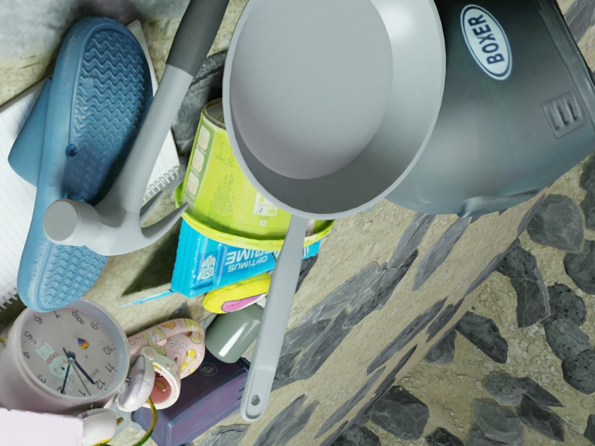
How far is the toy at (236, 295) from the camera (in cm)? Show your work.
Edge pixels: (203, 307), (270, 283)
Physical size across the line of sight ≈ 9.1 cm
Size in pixels = √((270 − 203)² + (307 − 283)²) = 71 px
Focal length ≈ 650 px
Distance = focal length × physical size ÷ size in pixels = 650 × 9.1 ÷ 71 = 83.3 cm
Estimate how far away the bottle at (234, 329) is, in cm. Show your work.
Edge pixels: (257, 302), (214, 356)
Physical size across the line of sight ≈ 9.5 cm
Size in pixels = √((257 − 214)² + (356 − 302)²) = 69 px
Distance = focal length × physical size ÷ size in pixels = 650 × 9.5 ÷ 69 = 89.5 cm
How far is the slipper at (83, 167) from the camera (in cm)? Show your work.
Edge pixels: (111, 18), (29, 307)
Physical size across the line of sight ≈ 21.0 cm
Size in pixels = √((111 − 29)² + (307 − 18)²) = 300 px
Distance = focal length × physical size ÷ size in pixels = 650 × 21.0 ÷ 300 = 45.5 cm
